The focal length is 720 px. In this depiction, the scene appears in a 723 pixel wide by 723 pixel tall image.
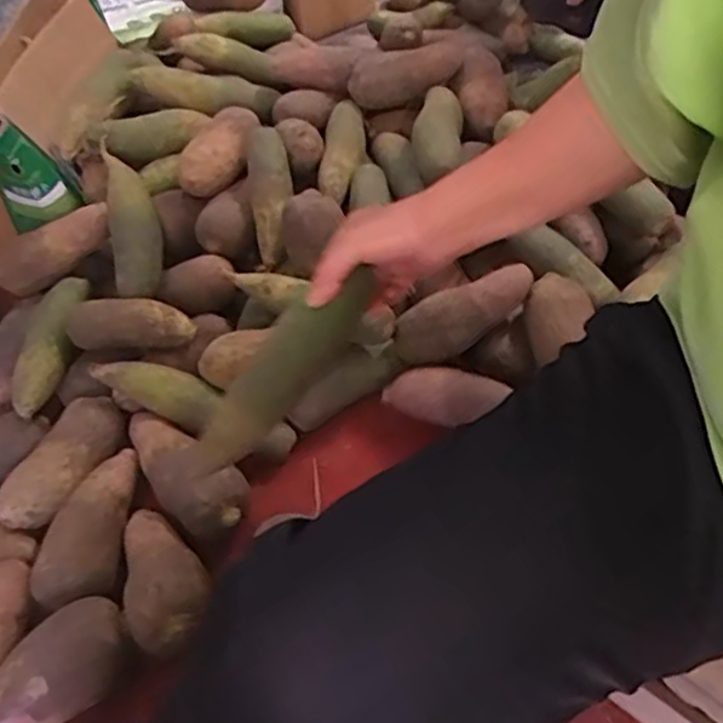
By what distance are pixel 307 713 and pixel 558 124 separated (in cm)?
38.3

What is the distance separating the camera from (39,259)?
877 mm

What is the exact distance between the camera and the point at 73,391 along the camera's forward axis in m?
0.829

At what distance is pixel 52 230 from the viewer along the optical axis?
2.839ft

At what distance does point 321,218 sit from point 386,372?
7.63 inches

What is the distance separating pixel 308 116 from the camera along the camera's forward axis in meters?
1.006

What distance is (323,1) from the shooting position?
1417 mm

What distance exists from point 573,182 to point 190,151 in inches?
22.28

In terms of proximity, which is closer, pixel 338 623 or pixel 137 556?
pixel 338 623

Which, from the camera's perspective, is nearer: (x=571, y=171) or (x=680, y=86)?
(x=680, y=86)

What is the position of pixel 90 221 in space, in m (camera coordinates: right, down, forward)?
(-0.332, -0.172, 0.877)

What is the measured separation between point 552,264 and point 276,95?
19.08 inches

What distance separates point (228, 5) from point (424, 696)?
1.308 meters

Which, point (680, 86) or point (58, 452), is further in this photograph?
point (58, 452)

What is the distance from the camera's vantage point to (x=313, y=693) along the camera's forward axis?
0.831 feet

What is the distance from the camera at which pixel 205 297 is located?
89.0cm

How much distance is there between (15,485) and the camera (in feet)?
2.390

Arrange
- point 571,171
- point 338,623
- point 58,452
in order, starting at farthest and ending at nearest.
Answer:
1. point 58,452
2. point 571,171
3. point 338,623

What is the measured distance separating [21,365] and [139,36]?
736 mm

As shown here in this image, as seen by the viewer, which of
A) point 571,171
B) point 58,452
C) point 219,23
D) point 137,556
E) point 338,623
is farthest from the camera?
point 219,23

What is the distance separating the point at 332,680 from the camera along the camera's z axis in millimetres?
256

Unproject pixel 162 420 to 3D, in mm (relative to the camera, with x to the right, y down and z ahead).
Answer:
(-221, 65, 803)

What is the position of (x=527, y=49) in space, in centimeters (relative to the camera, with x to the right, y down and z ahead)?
(30.7, -58.0, 133.3)
